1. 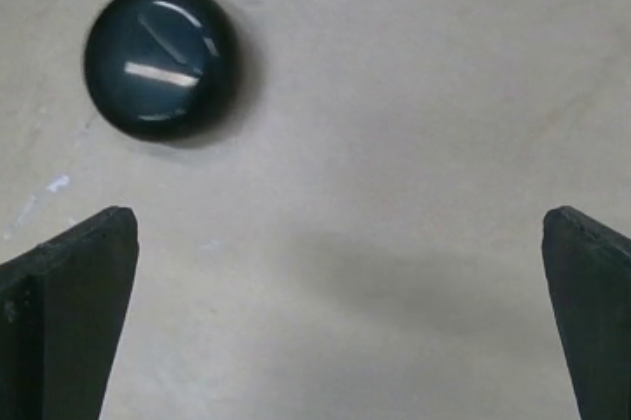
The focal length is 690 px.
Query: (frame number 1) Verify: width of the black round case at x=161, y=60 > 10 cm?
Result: No.
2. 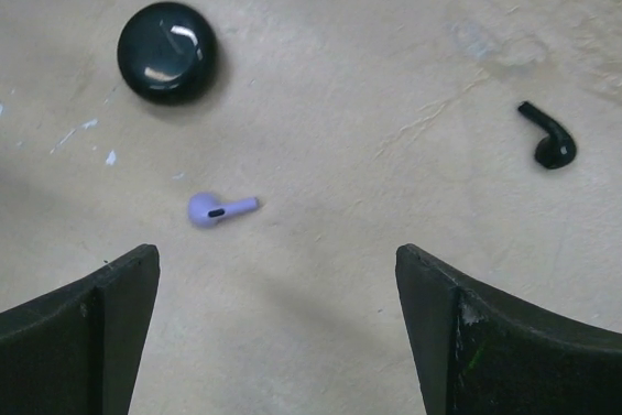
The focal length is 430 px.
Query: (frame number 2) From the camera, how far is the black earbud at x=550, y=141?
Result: From the lens, the black earbud at x=550, y=141 is about 18.5 cm away.
